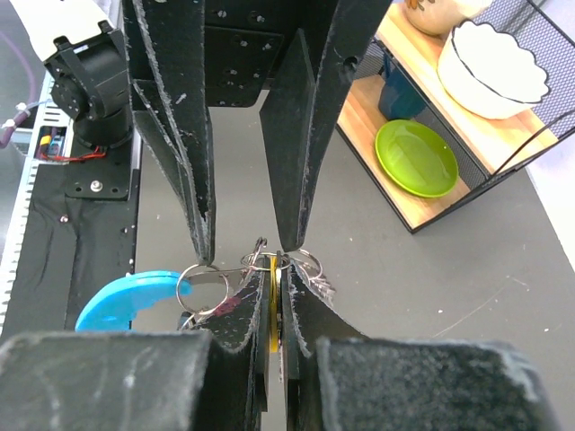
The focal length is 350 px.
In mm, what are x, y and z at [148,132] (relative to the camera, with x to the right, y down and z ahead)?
(-62, -38, 156)

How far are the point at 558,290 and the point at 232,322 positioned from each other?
0.680 metres

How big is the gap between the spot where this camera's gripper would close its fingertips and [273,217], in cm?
33.6

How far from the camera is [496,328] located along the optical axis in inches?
19.98

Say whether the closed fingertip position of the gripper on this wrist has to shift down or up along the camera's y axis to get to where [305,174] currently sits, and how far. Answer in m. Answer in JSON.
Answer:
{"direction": "up", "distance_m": 0.038}

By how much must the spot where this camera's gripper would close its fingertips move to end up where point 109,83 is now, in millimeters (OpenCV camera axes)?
(-175, -156, 201)

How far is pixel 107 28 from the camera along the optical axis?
1.133ft

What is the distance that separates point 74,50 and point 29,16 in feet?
0.150

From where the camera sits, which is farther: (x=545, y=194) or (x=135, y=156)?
(x=545, y=194)

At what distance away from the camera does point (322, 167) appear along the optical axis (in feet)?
1.798

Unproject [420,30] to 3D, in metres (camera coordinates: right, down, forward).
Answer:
(0.186, -0.261, 0.485)

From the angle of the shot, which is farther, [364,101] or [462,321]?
[364,101]

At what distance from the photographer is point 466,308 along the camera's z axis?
1.665ft

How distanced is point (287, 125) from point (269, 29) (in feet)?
0.123

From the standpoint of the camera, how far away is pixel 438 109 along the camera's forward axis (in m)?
0.430

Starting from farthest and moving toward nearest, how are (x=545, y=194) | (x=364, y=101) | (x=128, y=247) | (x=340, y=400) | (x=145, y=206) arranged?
(x=545, y=194) > (x=364, y=101) > (x=145, y=206) > (x=128, y=247) > (x=340, y=400)

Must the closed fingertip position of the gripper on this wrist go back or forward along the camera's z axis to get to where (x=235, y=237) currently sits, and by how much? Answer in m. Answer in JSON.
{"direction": "forward", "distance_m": 0.307}

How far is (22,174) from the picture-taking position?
0.412m

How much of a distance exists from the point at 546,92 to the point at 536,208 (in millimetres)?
300

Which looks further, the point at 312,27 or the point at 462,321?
the point at 462,321

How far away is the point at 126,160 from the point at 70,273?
15.5cm

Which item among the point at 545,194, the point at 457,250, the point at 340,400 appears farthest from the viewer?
the point at 545,194

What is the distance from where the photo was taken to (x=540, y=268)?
58.4 cm

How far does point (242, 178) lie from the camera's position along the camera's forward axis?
1.634 feet

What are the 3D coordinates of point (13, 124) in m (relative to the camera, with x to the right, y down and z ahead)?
(-0.334, -0.115, 0.425)

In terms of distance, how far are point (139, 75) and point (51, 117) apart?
16.28 inches

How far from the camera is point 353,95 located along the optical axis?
0.621 m
